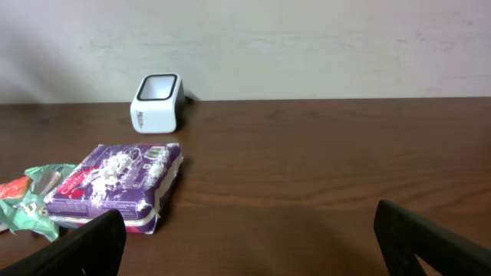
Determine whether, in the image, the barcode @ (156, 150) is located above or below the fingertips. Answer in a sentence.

The barcode @ (156, 150) appears above the fingertips in the image.

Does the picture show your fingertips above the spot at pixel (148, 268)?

Yes.

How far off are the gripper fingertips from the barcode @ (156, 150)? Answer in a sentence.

The straight-line distance between the gripper tips and the barcode @ (156, 150) is 28 centimeters.

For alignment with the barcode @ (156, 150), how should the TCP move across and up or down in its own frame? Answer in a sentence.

In the gripper frame, pointing the fingers straight at the barcode @ (156, 150) calls for a shift of 12 centimeters to the left and 9 centimeters down.

